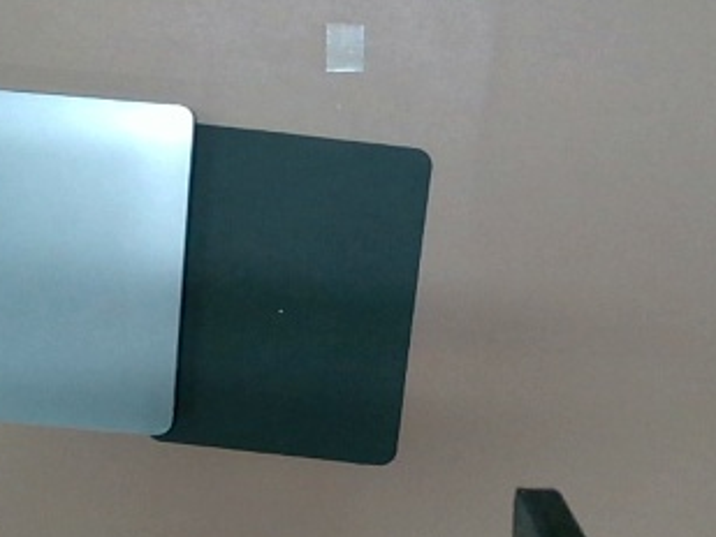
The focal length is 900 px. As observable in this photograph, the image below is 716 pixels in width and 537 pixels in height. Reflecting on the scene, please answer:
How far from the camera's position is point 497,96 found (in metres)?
0.564

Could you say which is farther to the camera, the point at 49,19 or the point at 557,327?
the point at 557,327

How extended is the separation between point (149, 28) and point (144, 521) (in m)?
0.320

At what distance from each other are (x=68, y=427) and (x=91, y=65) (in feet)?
0.753

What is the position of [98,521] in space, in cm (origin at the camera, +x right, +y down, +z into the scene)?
(-17.0, 16.5, 59.8)

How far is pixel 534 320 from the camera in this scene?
0.590m

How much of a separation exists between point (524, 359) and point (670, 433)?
108 mm

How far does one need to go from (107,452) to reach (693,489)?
38.3 centimetres

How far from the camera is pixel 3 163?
1.776 ft

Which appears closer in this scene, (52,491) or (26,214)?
(26,214)

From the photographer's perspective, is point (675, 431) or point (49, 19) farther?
point (675, 431)

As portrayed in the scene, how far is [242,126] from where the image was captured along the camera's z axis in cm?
55.8

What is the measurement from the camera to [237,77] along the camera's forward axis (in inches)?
21.77

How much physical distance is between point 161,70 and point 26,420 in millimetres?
238

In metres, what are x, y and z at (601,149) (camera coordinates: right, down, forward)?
(0.154, -0.077, 0.574)

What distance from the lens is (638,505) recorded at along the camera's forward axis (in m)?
0.615

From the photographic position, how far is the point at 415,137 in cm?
56.6

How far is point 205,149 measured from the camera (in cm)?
55.8

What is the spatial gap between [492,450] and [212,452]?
0.182 m

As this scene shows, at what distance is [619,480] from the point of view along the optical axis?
2.007 ft

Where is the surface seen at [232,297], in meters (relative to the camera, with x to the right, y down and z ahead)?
(-0.080, 0.018, 0.574)
